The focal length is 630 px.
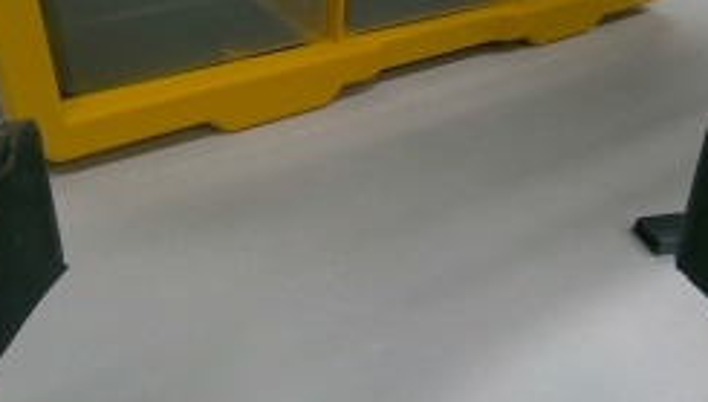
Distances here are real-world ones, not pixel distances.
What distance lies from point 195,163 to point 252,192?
0.094ft

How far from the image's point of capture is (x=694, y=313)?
0.659 feet

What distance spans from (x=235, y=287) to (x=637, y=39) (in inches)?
11.80

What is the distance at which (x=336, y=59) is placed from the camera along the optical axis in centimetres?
27.0

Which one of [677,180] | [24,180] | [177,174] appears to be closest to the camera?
[24,180]

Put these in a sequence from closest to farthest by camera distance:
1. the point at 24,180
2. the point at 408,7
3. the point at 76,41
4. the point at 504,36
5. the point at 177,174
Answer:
the point at 24,180
the point at 76,41
the point at 177,174
the point at 408,7
the point at 504,36

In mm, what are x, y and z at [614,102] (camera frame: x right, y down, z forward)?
(127, -48, 309)

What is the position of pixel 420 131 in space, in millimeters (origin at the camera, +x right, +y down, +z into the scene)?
(29, -30, 274)

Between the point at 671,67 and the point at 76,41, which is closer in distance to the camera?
the point at 76,41

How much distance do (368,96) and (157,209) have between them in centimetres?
11.8

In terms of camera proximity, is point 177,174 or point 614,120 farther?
point 614,120

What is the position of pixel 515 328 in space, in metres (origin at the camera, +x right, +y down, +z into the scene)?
(0.048, 0.038, 0.190)

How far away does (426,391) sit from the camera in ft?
0.556

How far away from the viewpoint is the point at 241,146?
0.830ft

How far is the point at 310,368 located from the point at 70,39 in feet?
0.444

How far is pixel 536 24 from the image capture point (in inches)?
13.39

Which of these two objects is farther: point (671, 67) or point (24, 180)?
point (671, 67)

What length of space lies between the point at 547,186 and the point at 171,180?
0.145 metres

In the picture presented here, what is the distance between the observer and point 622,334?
191mm

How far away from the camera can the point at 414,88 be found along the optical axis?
0.994 feet

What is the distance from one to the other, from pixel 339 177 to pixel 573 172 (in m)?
0.097

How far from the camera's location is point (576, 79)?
0.327 metres

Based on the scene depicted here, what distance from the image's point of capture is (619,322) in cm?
19.5
